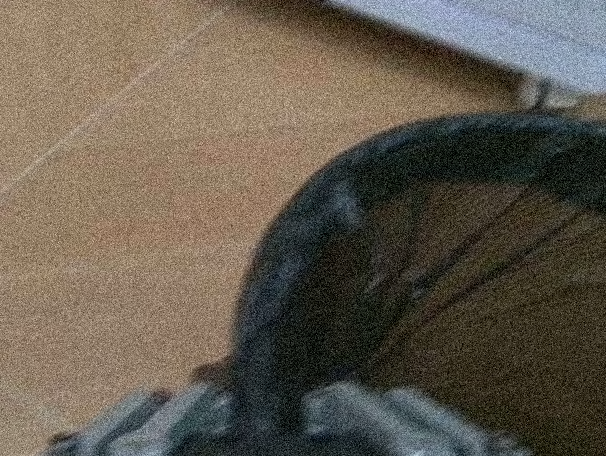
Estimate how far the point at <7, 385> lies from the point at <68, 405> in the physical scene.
46 mm.
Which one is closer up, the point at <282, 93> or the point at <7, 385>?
The point at <7, 385>.
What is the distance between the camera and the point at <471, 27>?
660 mm.
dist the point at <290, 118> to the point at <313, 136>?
33 mm.
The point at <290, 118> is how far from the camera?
660 mm.
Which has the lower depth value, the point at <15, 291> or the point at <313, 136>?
The point at <15, 291>.
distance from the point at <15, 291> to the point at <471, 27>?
488 mm.
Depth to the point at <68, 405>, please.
430 mm.
